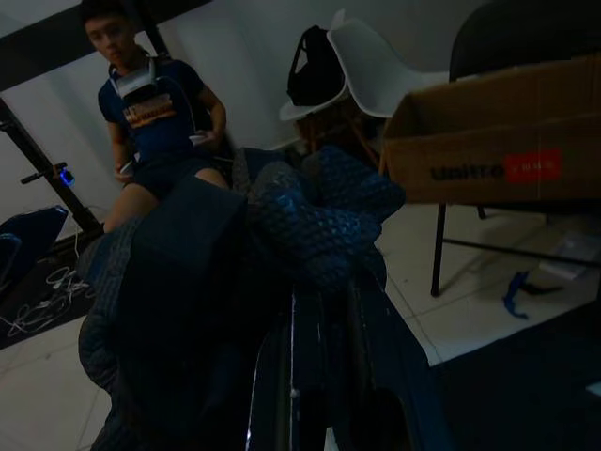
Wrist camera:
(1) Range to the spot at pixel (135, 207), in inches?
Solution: Estimated at 51.3 inches.
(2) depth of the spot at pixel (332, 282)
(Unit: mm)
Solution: Depth: 83 millimeters.
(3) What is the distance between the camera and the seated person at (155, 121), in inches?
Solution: It's about 58.9 inches away.
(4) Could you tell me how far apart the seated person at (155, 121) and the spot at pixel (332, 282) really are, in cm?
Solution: approx 157.7 centimeters
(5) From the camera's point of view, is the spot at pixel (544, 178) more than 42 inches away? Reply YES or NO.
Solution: NO.
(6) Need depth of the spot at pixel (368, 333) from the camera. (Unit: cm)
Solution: Roughly 7.3 centimeters from the viewpoint.
